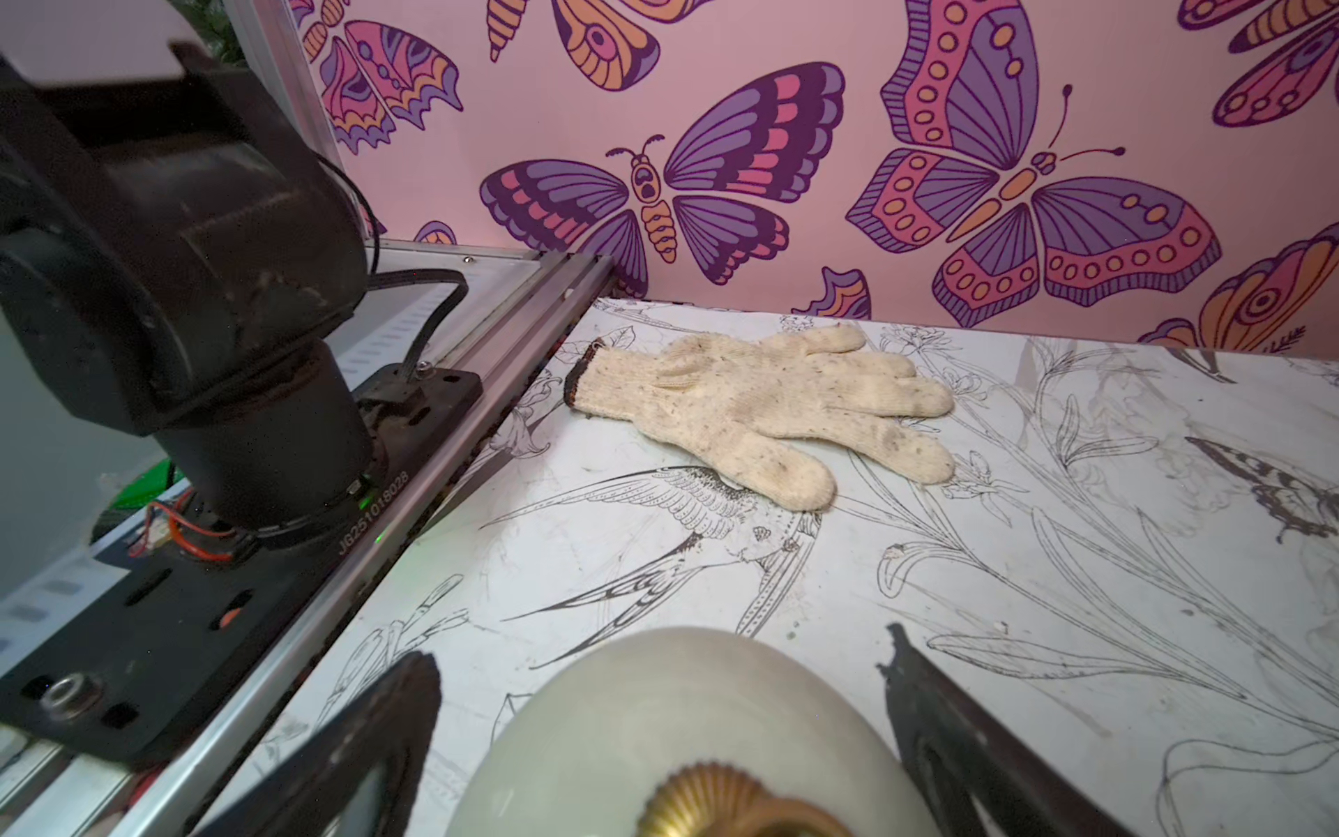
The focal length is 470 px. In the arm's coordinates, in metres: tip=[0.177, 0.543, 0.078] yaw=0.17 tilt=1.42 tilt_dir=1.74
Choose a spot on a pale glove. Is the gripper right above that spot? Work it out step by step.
Pale glove: at (722, 396)
Going straight down, the gripper lands at: (659, 811)
Error right in the image ≈ 0.034 m
Error up in the image ≈ 0.173 m
Image right, in the arm's axes = (cos(yaw), sin(yaw)) = (cos(0.17), sin(0.17)) = (0.986, 0.169)
Image up, in the arm's axes = (-sin(yaw), cos(yaw)) = (-0.169, 0.986)
Move = error right × image right + error up × image up = 0.034 × (0.986, 0.169) + 0.173 × (-0.169, 0.986) = (0.004, 0.176) m
New position = tip + move = (0.177, 0.543) + (0.004, 0.176) = (0.181, 0.719) m
Distance to move = √(0.004² + 0.176²) = 0.176 m
Lined up (within 0.02 m)? 0.176 ≥ 0.02, so no
